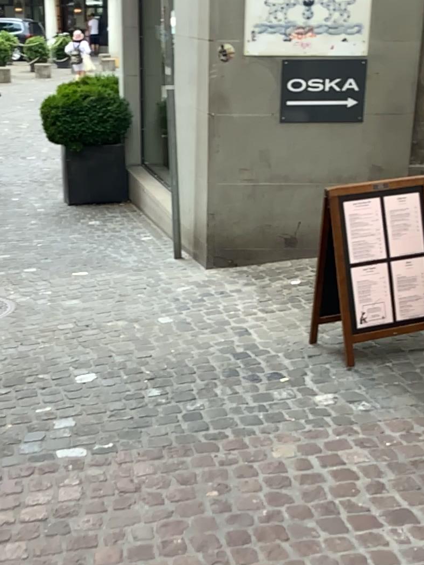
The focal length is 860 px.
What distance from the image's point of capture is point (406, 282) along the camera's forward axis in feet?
13.8

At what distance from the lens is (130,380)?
4008mm

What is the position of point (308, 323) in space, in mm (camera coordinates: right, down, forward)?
(490, 210, 4370)

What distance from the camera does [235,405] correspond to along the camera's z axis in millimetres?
3729

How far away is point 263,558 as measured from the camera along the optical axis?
8.47ft

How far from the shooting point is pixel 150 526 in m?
2.80

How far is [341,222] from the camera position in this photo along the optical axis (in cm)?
406

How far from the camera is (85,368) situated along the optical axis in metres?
4.16

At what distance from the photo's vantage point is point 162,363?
4187 mm

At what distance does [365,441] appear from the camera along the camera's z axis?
335 centimetres
